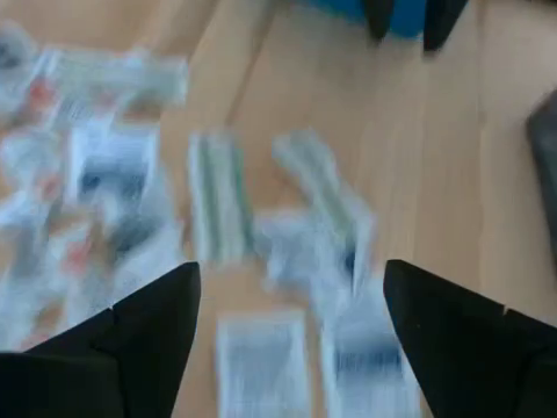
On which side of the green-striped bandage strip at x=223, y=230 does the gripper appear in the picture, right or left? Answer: right
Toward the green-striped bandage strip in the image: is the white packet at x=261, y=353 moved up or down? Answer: up
